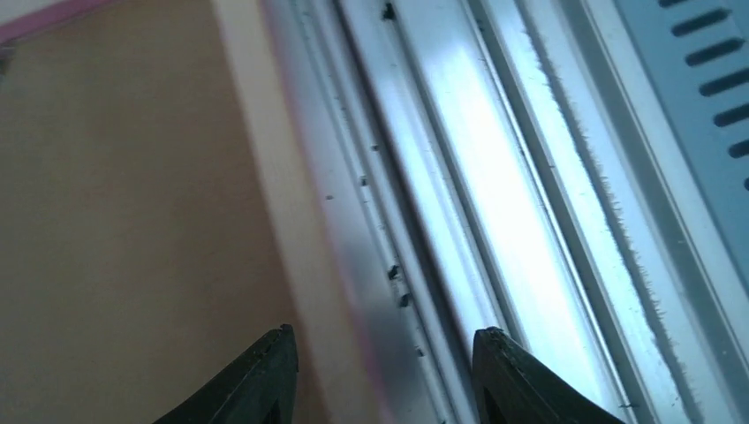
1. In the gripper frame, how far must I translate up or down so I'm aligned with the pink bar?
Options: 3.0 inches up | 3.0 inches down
3.0 inches up
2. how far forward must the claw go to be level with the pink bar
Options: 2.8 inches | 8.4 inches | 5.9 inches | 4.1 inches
4.1 inches
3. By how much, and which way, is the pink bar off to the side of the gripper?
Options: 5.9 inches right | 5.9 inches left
5.9 inches left
